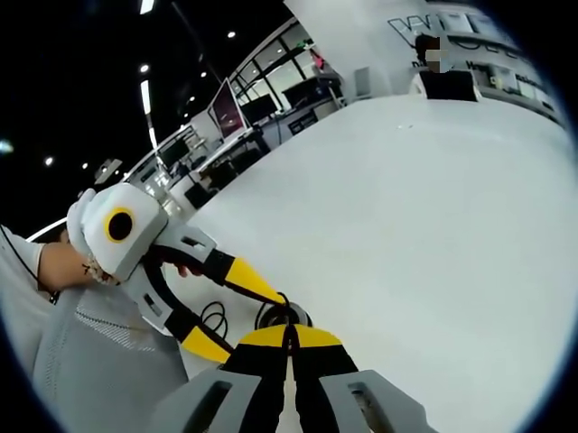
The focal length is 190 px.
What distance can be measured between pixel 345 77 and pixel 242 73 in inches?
110.81

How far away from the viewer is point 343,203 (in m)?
0.239

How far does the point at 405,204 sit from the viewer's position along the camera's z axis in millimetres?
185

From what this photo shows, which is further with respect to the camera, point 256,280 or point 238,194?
point 238,194

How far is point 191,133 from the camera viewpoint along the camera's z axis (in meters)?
4.270

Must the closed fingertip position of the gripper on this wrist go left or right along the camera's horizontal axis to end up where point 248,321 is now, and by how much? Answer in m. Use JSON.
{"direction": "left", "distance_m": 0.046}

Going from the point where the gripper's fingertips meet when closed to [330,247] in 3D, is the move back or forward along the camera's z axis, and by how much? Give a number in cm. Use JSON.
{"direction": "forward", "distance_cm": 7.0}

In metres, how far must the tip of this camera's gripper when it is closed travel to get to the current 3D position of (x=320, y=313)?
0.030

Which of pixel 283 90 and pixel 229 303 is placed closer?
pixel 229 303

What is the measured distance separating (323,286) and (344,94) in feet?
8.184

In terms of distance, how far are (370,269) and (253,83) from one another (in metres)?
4.539

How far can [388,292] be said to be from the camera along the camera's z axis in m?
0.130

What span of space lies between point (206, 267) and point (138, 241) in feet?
0.198

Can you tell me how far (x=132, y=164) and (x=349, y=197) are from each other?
18.916 ft

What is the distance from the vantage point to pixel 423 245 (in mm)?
141

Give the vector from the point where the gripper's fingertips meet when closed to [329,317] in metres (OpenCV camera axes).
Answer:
(0.027, 0.009, 0.015)

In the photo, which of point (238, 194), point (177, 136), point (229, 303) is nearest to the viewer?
point (229, 303)

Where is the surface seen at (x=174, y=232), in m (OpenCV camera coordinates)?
(-0.104, 0.001, 0.149)

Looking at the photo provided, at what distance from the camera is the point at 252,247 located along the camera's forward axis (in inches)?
10.33

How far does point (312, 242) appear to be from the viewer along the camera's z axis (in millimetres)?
214

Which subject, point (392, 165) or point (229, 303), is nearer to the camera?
point (229, 303)

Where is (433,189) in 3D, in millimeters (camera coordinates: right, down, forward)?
(169, -49, 177)

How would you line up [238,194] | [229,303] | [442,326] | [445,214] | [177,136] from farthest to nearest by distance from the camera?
[177,136], [238,194], [229,303], [445,214], [442,326]

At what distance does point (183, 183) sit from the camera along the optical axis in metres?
3.148

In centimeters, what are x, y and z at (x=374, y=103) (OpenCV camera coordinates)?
(38.8, -59.3, 67.8)

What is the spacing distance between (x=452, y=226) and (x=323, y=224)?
0.487ft

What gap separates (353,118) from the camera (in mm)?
566
